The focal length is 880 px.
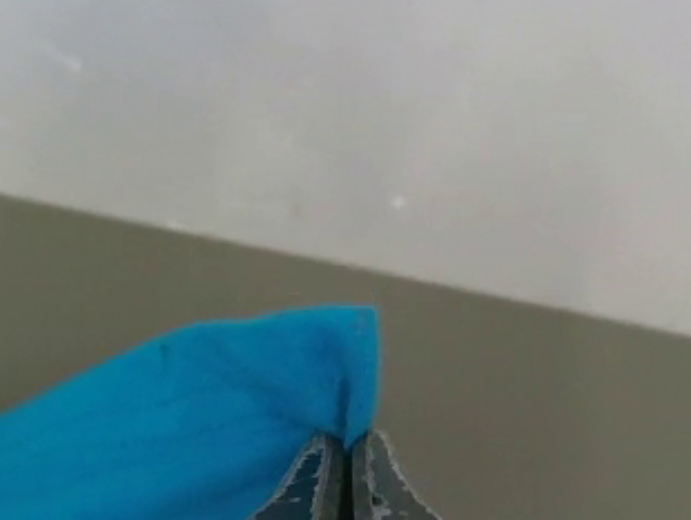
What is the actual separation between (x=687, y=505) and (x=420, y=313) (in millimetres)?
102

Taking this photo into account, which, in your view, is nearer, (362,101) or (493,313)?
(362,101)

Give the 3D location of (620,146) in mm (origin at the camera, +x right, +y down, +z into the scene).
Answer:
(68, -28, 217)

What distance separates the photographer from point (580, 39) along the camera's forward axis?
0.188 meters

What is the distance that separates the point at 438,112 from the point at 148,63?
2.75 inches

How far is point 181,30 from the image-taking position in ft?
0.663

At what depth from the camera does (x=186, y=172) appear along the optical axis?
248mm

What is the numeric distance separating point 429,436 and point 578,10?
5.08 inches

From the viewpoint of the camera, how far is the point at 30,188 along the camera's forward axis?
0.860 feet

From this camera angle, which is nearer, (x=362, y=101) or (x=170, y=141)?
(x=362, y=101)

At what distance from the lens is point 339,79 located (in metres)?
0.209

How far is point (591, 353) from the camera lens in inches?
11.04

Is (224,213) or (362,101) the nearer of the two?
(362,101)

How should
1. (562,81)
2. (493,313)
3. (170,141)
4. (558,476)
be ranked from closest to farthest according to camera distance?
(562,81) → (170,141) → (558,476) → (493,313)

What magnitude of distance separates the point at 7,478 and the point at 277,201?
10.4cm

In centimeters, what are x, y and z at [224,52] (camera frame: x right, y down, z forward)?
(-2.8, -4.7, 20.7)

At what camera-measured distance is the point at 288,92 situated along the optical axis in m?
0.215

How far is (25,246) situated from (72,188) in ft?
0.072

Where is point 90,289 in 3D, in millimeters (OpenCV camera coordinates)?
(-74, 9, 257)

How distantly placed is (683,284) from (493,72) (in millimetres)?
110

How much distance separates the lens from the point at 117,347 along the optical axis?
25.0 cm

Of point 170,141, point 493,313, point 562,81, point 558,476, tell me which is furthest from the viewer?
point 493,313

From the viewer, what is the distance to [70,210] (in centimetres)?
26.8
